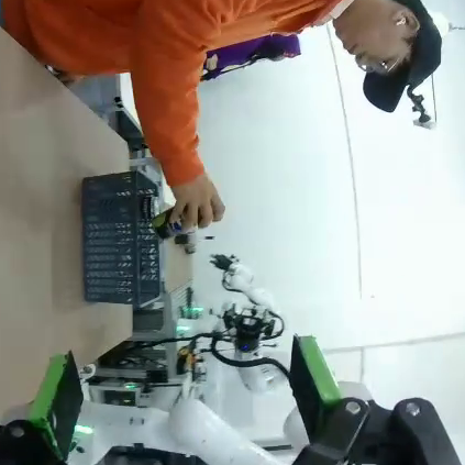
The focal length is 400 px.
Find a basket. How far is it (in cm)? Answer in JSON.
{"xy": [120, 240], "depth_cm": 84.1}
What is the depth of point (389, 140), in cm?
403.4
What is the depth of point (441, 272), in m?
3.867
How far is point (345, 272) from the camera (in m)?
4.095
